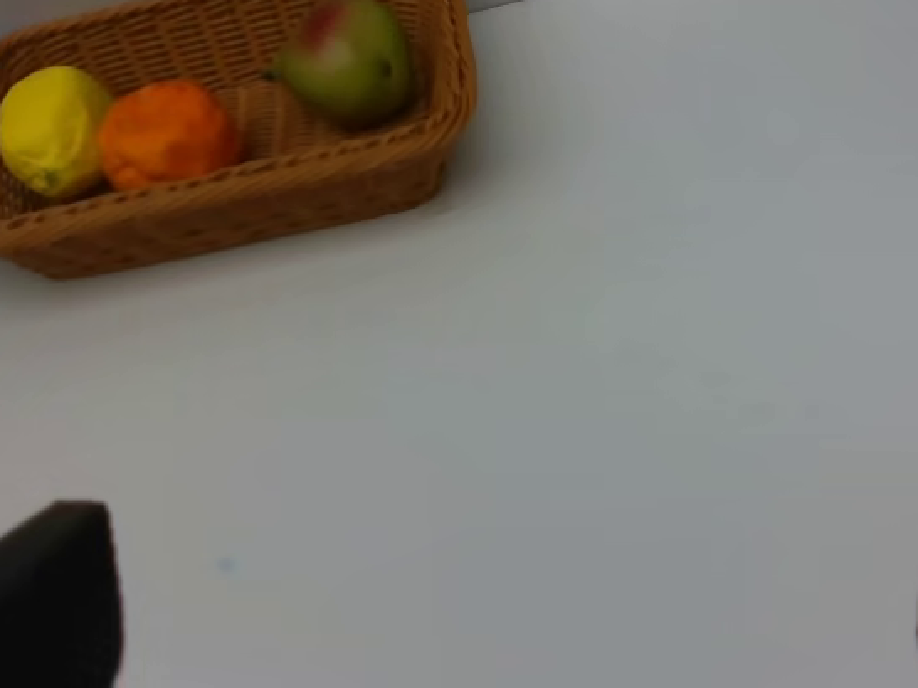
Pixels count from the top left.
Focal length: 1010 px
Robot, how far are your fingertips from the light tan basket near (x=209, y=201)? 16.3 inches
